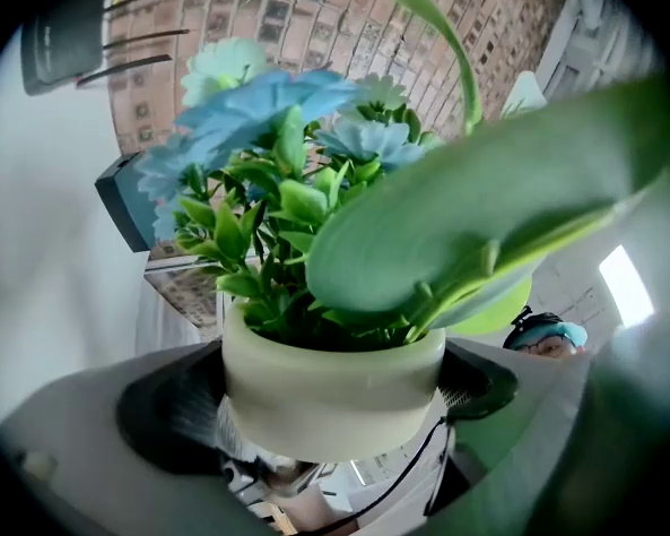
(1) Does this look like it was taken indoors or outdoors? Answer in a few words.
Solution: Indoors, in a room
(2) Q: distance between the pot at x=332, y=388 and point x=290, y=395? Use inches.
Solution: around 0.7 in
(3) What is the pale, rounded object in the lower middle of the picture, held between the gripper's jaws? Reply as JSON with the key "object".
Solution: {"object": "flower pot"}
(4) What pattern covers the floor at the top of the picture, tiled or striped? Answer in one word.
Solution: Tiled
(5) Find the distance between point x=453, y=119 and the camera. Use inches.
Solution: around 19.5 in
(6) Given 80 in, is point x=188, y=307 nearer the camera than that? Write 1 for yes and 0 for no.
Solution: 1
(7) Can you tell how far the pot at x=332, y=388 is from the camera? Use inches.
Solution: around 2.3 in
